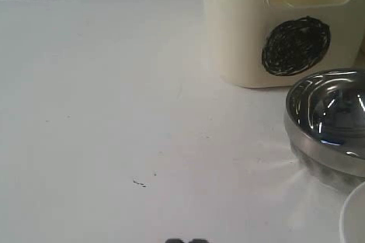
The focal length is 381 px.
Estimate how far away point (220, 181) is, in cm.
30.1
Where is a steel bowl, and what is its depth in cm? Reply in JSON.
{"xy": [357, 124], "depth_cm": 31.2}
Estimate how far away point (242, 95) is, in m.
0.40
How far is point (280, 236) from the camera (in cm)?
26.0
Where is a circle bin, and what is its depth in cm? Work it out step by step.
Pixel: (284, 43)
Edges: (209, 41), (361, 41)
Size in pixels = 361 - 209 = 152 px
Real size ~ 14.6 cm
Depth = focal length * real size / size in pixels = 381 * 14.6 / 152 = 36.6 cm
